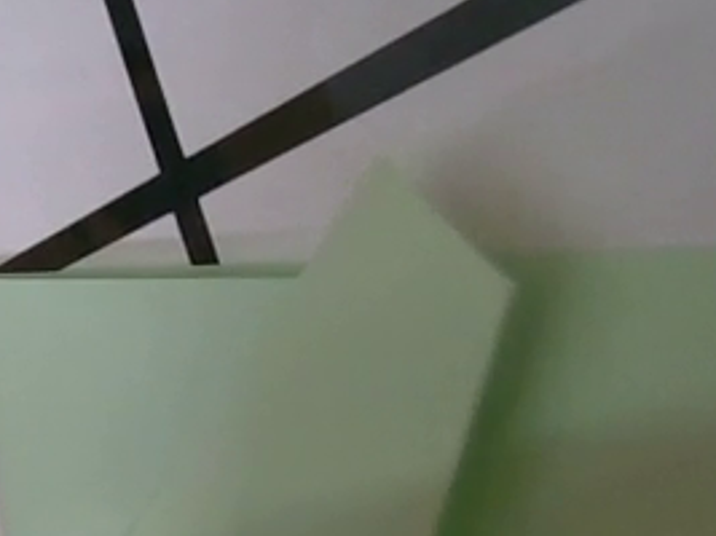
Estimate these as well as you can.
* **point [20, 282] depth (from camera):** 12.2 cm.
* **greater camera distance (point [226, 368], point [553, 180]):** Point [226, 368].
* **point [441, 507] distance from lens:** 9.1 cm.
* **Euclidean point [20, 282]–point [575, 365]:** 6.9 cm.
